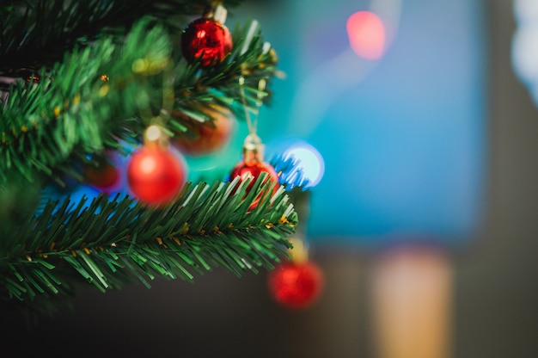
the gold ornament cap at (253, 150) max extent (mm) = 16
the red ornament ball at (155, 175) - width (mm) = 28
the gold ornament cap at (253, 150) physical width (mm) = 11
estimated 3D distance, the gold ornament cap at (253, 150) to the red ornament ball at (155, 175) (mm) = 83
which nearer the gold ornament cap at (253, 150) or the red ornament ball at (155, 175) = red ornament ball
